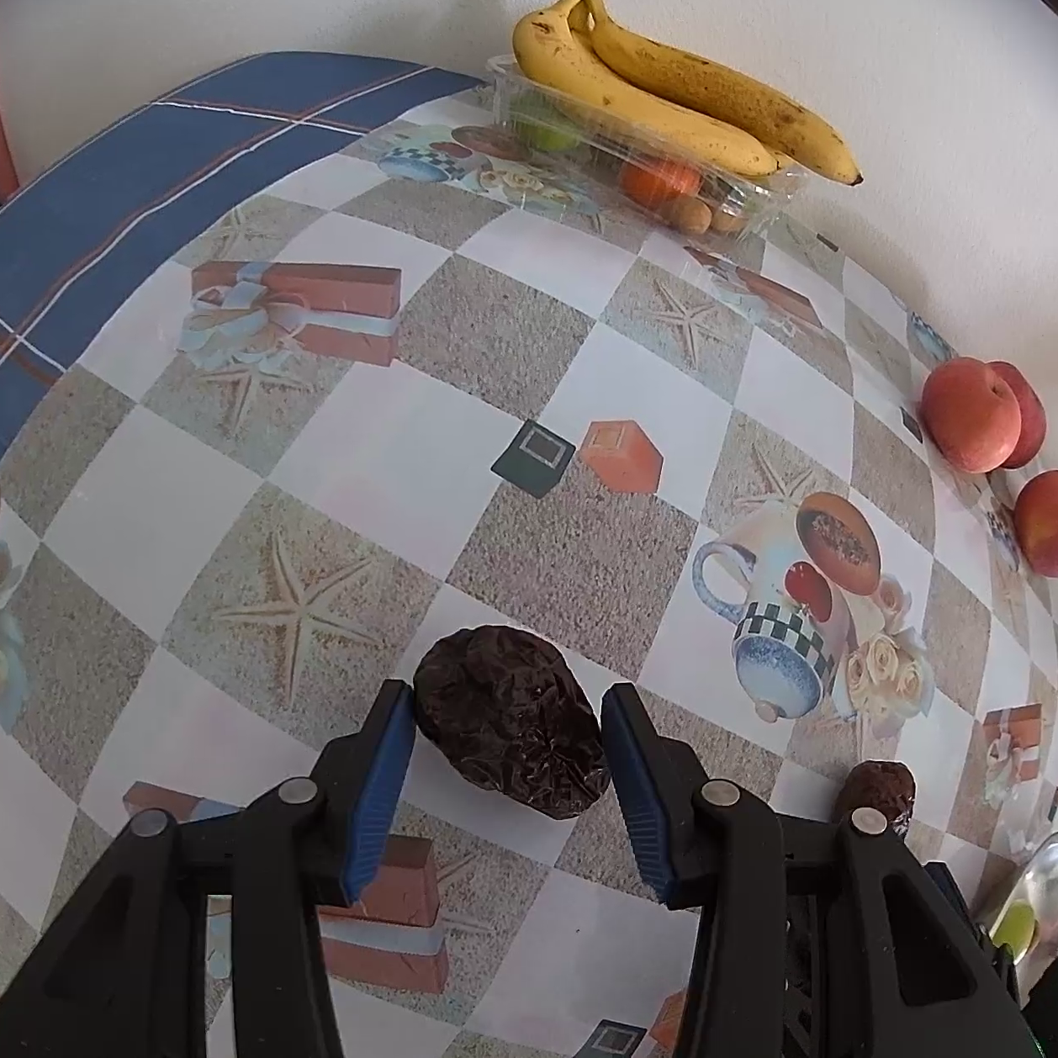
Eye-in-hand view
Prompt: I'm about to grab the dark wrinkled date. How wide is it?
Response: 3.3 cm

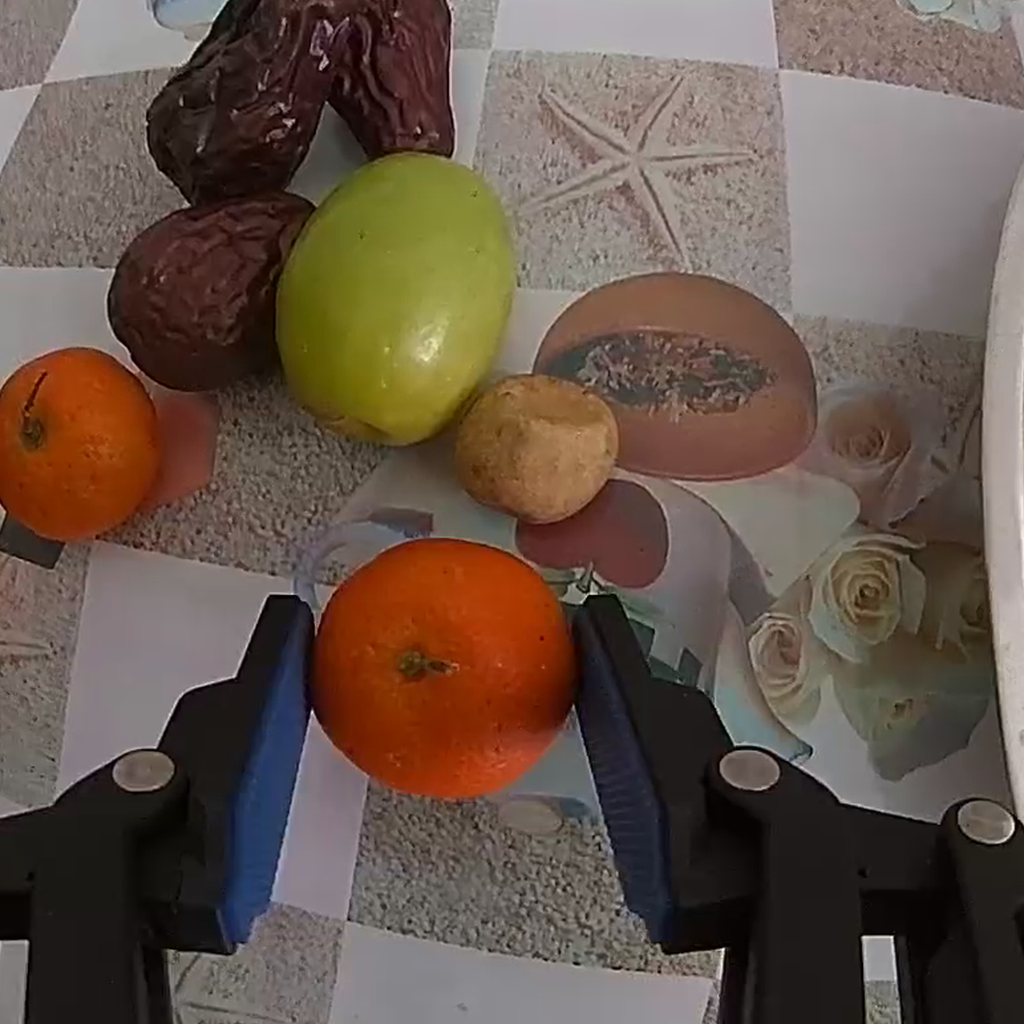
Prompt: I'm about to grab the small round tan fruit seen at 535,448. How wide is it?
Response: 2.4 cm

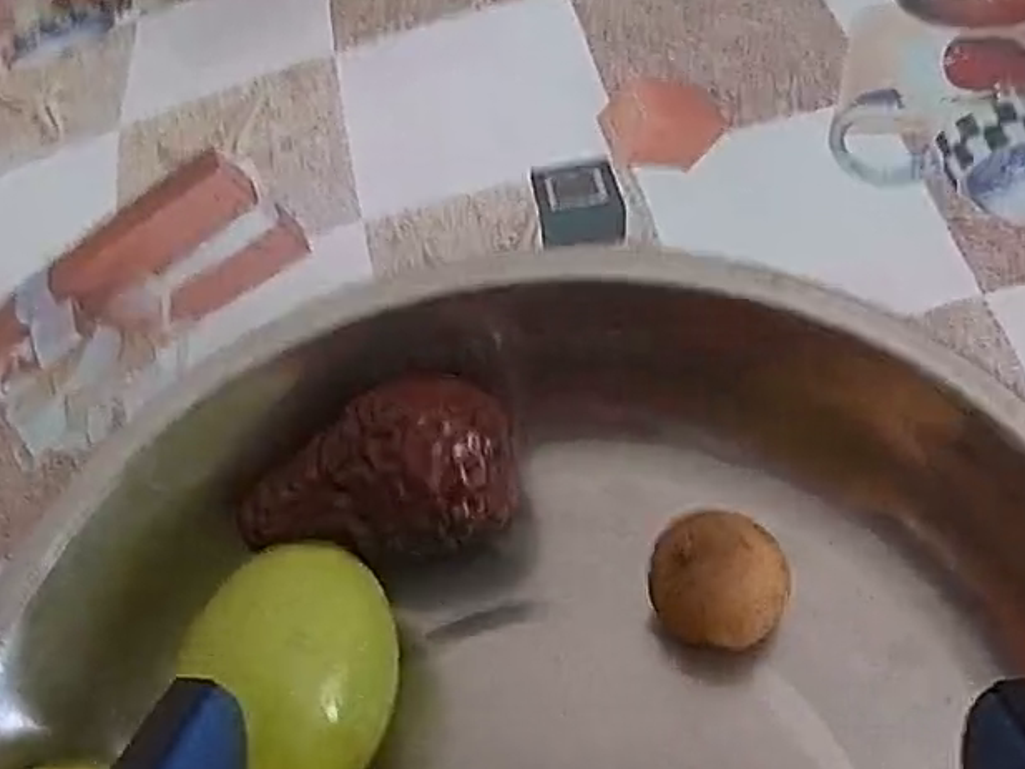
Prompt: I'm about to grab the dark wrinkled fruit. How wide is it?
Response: 3.3 cm

